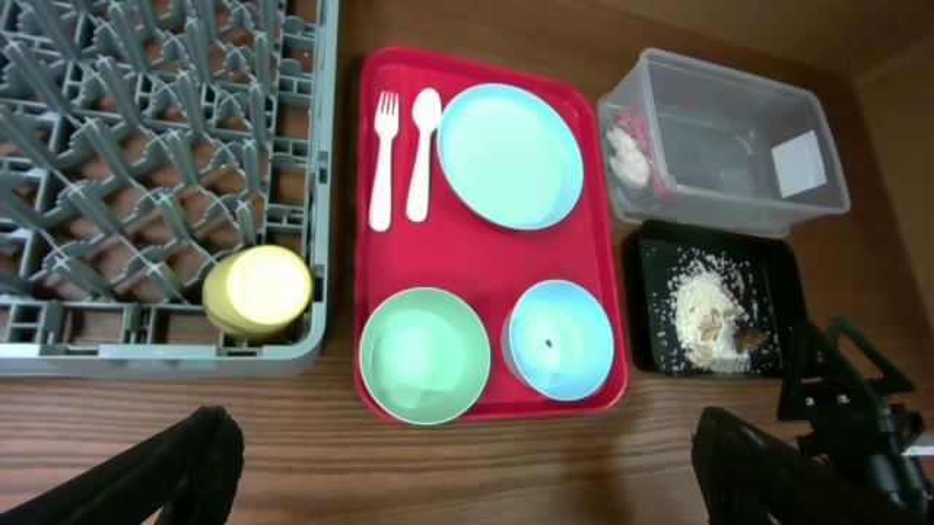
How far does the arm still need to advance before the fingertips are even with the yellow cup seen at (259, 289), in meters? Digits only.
0.215
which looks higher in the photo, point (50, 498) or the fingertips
the fingertips
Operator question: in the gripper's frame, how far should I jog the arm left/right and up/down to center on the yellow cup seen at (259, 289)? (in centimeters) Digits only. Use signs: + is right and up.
(-14.5, -8.8)
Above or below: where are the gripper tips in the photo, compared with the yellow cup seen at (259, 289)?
below
